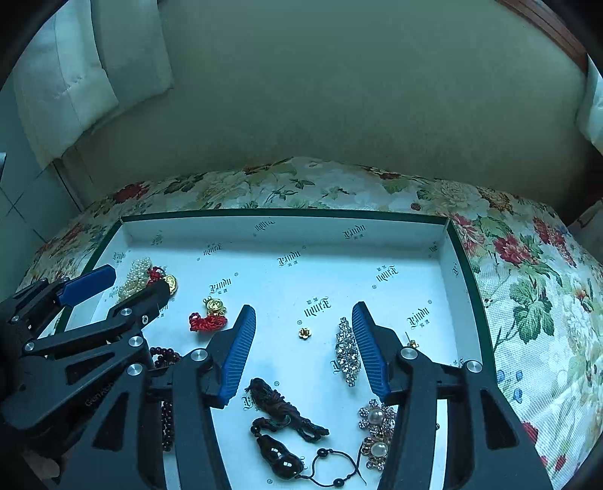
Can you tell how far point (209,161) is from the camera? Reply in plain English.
It's roughly 364 millimetres from the lens.
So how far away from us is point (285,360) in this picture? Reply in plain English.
About 133 millimetres.
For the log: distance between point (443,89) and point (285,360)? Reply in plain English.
Looks like 399 millimetres.
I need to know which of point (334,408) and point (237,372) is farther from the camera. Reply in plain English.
Point (334,408) sits farther back.
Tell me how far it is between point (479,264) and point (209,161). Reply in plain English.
I'd say 425 millimetres.
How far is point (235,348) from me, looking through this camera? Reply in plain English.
86 millimetres or so.
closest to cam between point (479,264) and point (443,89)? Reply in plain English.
Point (479,264) sits closer.
